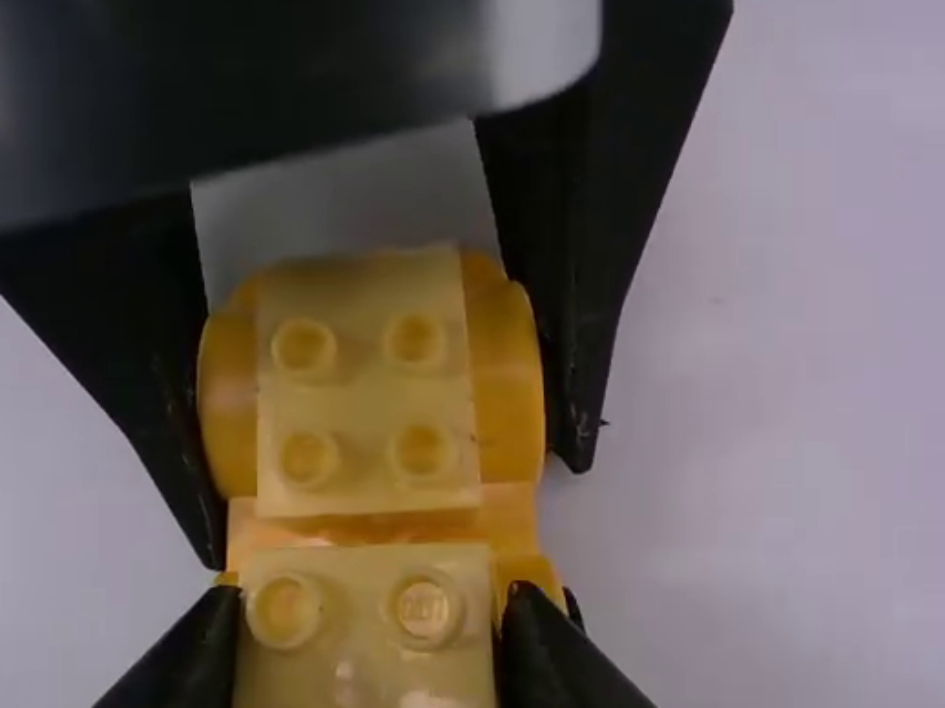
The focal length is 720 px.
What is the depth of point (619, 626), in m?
0.127
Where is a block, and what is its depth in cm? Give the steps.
Location: (365, 663)
Endpoints: (238, 667), (491, 667)
Span in pixels = 491 − 238 = 253 px
True span ≈ 3.1 cm
Depth = focal length × true span / span in pixels = 720 × 3.1 / 253 = 8.8 cm
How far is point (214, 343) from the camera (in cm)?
10.7
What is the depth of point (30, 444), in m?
0.149
